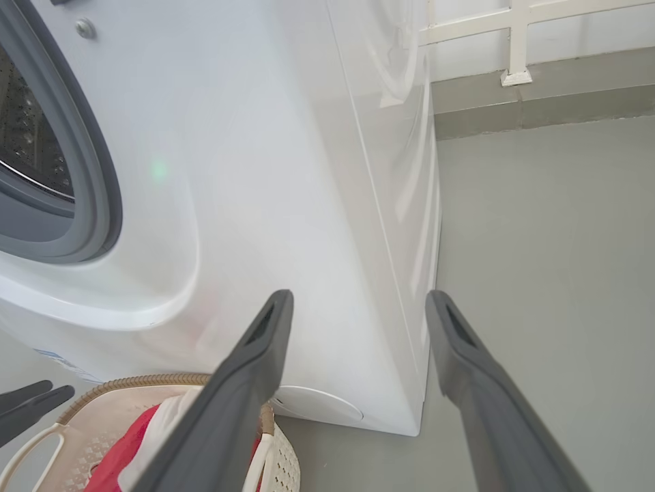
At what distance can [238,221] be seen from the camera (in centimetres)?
19.4

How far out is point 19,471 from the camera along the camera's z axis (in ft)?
1.196

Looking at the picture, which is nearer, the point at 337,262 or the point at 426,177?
the point at 337,262

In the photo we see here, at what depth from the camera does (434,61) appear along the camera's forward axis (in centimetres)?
91.5

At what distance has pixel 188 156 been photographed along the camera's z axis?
0.171m

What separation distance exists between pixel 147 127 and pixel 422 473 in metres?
0.423

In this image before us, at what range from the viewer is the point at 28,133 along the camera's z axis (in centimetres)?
45.1

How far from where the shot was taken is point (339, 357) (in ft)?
0.924

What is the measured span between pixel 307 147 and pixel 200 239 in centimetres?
10.6

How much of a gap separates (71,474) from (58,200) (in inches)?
12.78

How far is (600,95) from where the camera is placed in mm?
709

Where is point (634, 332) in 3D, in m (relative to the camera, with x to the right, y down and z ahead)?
(0.396, 0.112, 0.397)

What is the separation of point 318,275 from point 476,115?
2.586ft

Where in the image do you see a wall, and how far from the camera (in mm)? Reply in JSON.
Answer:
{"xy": [594, 34], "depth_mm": 817}

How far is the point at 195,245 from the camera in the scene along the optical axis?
224 millimetres

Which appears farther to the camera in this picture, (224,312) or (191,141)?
(224,312)

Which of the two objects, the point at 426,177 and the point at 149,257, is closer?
the point at 149,257

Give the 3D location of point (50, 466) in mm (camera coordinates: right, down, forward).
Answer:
(-318, 253, 385)
